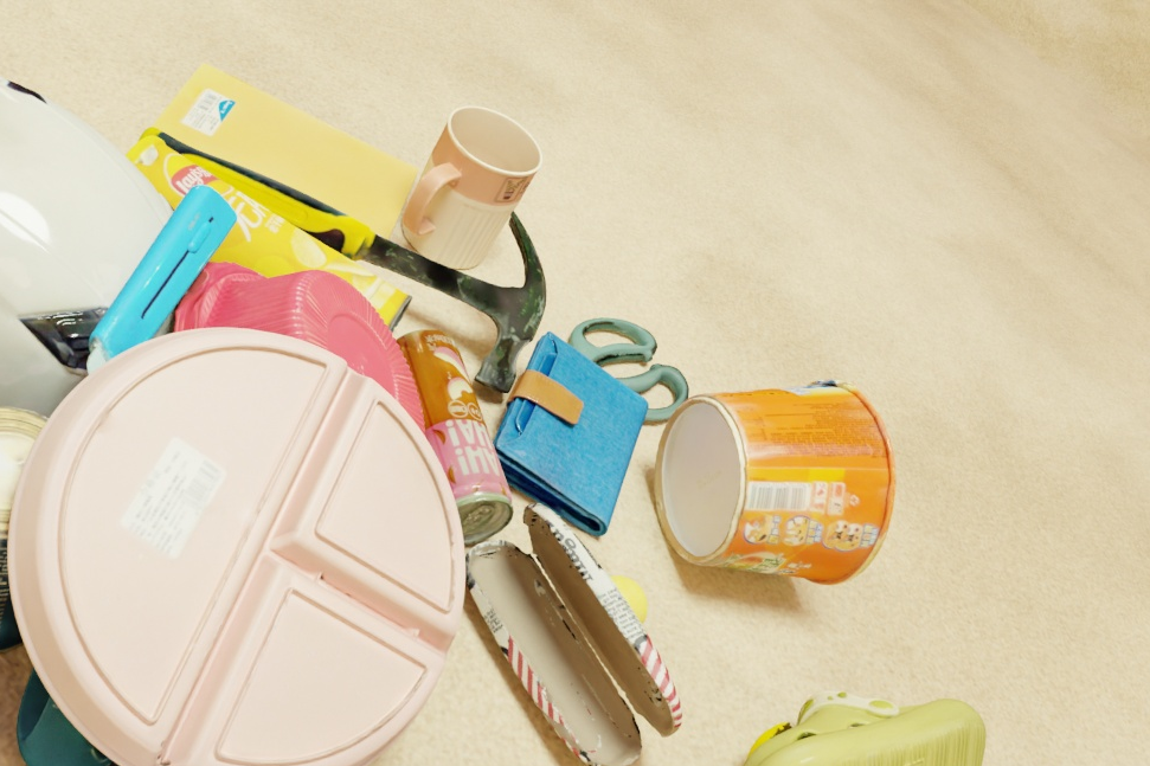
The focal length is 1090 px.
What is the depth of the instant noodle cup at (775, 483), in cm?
77.8
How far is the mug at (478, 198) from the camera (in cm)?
87.6
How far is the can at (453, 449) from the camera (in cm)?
73.2
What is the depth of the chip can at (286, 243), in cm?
75.7
